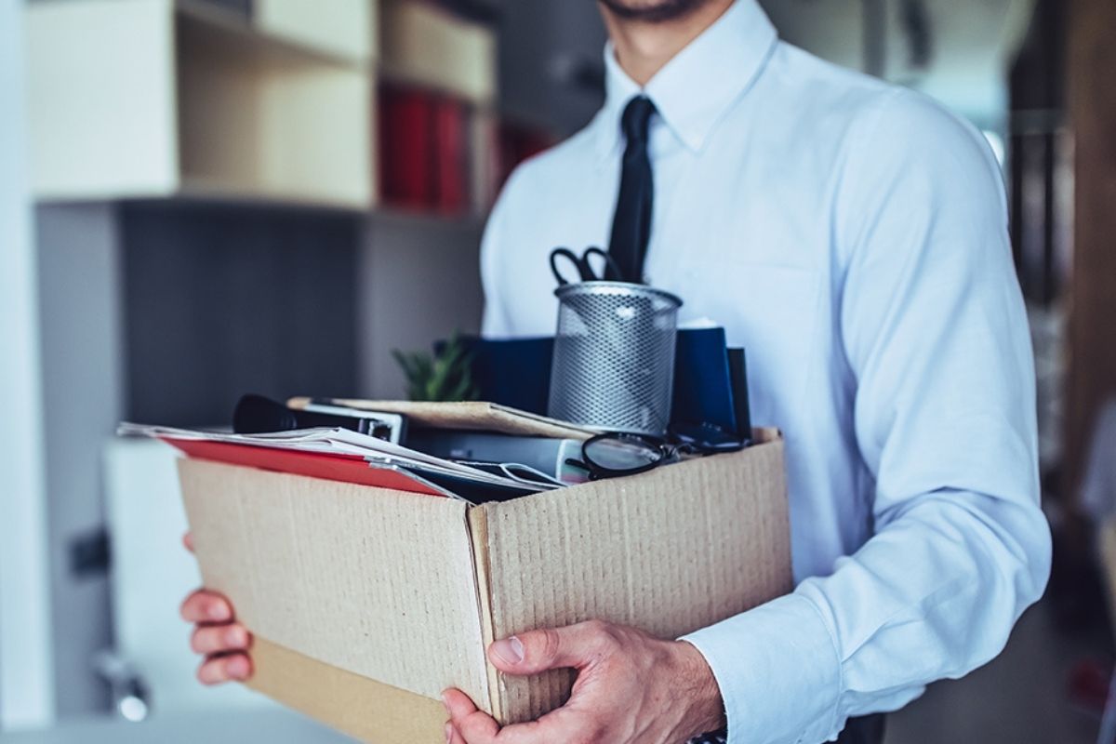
Measured from the camera, the metal mesh pencil cup is 109.3 cm away.
Measured from the camera, the spot at 631,583 is 101.4 cm away.
From the viewpoint of this photo, the eyeglasses is 102.0 cm away.
